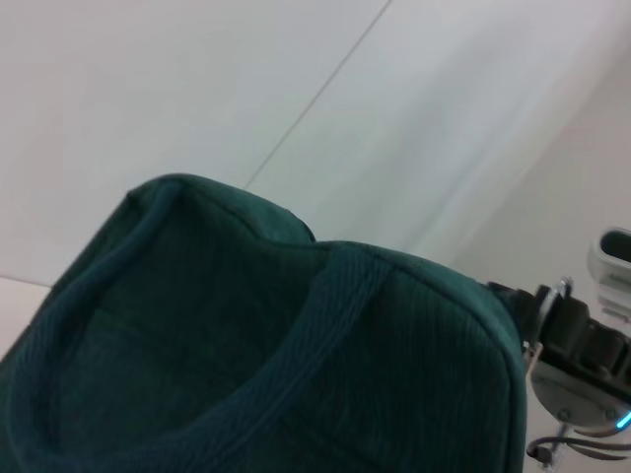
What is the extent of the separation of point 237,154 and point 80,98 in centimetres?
20.2

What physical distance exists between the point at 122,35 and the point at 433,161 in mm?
705

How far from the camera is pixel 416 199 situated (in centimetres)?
111.0

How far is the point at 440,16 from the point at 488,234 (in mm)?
1023

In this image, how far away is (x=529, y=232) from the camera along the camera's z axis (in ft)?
5.44

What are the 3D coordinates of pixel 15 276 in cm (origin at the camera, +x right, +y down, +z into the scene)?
(-24.3, 3.1, 50.1)

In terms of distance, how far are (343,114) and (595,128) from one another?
1199mm

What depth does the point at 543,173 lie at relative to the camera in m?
1.68

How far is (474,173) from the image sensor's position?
1279 mm

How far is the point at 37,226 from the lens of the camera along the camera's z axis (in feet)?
1.59

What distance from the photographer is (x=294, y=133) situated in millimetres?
673

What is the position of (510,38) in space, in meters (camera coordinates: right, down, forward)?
(0.319, -0.319, 0.964)

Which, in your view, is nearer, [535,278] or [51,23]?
[51,23]

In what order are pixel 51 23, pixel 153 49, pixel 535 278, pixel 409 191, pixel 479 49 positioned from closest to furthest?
pixel 51 23 → pixel 153 49 → pixel 479 49 → pixel 409 191 → pixel 535 278

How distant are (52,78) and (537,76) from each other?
39.82 inches

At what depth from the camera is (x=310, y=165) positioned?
0.74m

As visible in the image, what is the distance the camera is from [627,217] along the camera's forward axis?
1.60m

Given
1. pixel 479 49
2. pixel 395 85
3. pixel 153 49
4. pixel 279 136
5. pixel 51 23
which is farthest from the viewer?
pixel 479 49

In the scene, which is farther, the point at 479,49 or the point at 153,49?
the point at 479,49

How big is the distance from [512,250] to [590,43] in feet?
1.89

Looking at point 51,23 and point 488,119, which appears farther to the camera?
point 488,119

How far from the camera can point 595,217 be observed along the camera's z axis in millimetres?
1622

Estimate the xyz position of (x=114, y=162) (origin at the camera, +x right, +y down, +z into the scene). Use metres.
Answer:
(-0.162, -0.064, 0.502)
